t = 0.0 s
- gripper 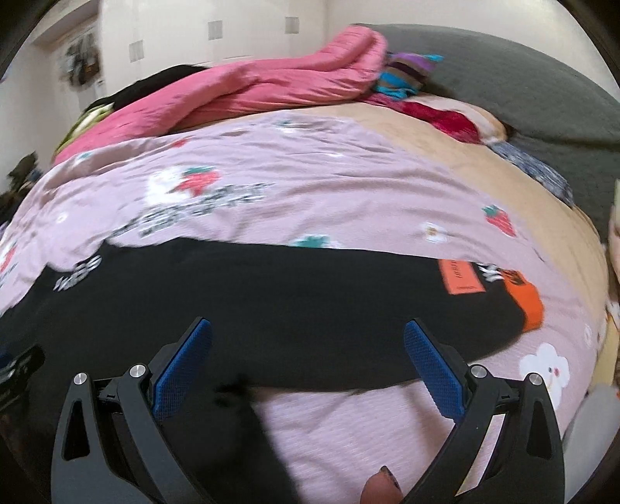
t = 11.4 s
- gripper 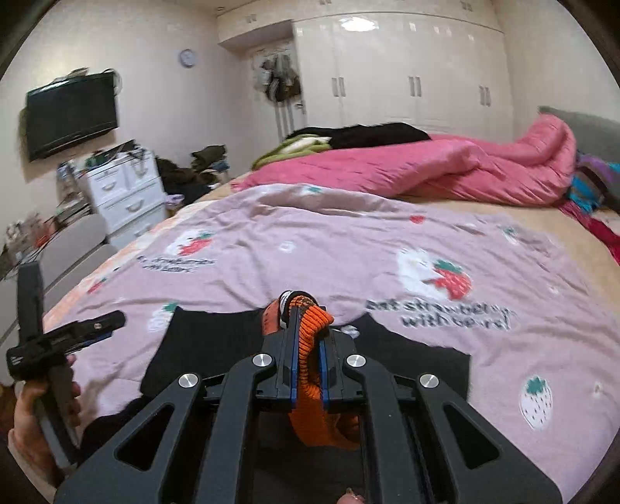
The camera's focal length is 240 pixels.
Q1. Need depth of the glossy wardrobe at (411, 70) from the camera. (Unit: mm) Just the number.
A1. 1689

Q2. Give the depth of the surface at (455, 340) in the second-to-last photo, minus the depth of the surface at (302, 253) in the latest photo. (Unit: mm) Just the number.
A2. -328

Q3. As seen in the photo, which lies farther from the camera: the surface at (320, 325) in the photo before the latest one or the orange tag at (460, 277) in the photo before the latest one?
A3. orange tag at (460, 277) in the photo before the latest one

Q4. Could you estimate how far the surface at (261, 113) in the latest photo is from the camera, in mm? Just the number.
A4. 2897

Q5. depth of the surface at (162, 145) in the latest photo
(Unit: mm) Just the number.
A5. 1707

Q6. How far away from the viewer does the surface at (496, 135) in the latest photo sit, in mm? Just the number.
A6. 1715

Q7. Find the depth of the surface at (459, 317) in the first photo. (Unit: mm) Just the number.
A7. 174

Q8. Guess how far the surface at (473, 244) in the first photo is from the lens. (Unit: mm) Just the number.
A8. 244

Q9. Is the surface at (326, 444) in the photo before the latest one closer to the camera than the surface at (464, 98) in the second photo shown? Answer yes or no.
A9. yes

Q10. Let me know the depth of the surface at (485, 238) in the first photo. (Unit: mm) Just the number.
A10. 251

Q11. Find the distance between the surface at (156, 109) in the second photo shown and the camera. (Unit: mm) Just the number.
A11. 1532

